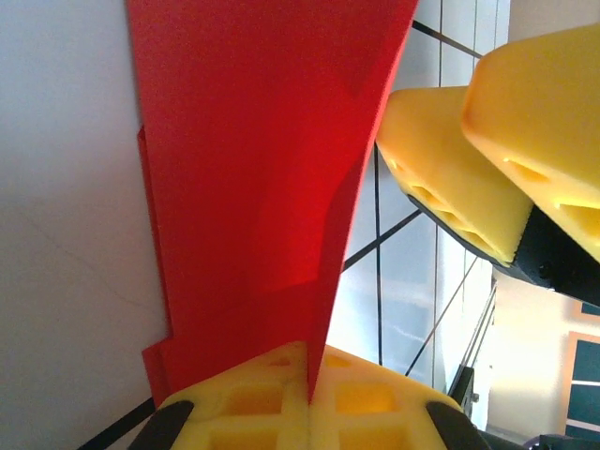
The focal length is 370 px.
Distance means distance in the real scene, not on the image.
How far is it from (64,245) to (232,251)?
0.128 ft

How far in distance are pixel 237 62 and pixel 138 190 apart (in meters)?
0.039

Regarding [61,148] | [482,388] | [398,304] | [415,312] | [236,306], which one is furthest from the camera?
[482,388]

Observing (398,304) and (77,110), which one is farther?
(398,304)

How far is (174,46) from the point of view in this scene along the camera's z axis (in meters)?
0.075

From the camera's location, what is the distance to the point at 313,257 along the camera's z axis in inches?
4.35

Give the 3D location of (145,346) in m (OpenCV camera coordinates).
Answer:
(-0.032, 0.025, 0.078)

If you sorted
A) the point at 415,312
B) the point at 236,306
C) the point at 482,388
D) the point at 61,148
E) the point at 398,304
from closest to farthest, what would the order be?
the point at 61,148
the point at 236,306
the point at 398,304
the point at 415,312
the point at 482,388

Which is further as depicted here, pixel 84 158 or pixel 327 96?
pixel 327 96

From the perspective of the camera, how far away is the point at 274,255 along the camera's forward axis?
10.3cm

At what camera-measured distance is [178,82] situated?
0.077 metres

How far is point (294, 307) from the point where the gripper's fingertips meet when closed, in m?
0.017

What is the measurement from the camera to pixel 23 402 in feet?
0.197

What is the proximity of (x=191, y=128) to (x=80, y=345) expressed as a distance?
0.048 meters

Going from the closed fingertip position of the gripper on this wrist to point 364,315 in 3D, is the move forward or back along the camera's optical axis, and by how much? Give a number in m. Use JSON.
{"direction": "forward", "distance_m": 0.075}

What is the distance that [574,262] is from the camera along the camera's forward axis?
0.119m

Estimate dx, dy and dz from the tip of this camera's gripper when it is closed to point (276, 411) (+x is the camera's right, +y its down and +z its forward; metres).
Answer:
(-0.006, 0.001, -0.023)

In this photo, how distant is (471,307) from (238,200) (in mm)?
383

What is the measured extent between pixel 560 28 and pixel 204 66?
0.534 meters

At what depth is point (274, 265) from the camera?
103mm

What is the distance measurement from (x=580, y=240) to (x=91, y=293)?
92 mm

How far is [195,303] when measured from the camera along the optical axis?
8.6 cm

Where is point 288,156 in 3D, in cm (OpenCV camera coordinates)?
(-0.3, -2.0, 10.3)

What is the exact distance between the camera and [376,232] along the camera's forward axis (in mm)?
171

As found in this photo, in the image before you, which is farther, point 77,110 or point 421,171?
point 421,171

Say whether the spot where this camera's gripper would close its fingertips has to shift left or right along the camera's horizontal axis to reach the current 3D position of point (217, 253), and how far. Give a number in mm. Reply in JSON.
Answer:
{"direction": "left", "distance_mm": 21}

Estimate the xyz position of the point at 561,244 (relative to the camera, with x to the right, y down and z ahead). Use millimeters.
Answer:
(87, 6, 121)
